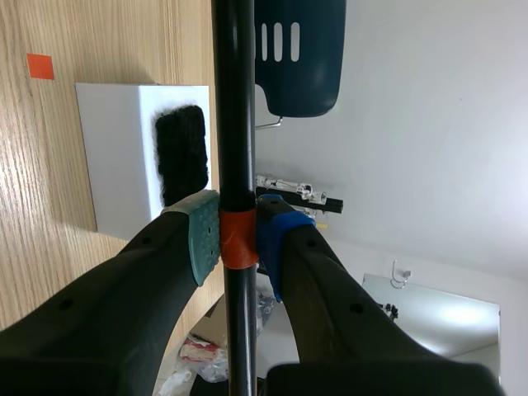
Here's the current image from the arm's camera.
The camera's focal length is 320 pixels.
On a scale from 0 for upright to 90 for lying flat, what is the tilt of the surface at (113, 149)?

1°

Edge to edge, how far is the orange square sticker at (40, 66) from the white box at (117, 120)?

20 millimetres

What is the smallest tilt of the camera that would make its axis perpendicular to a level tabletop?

69°

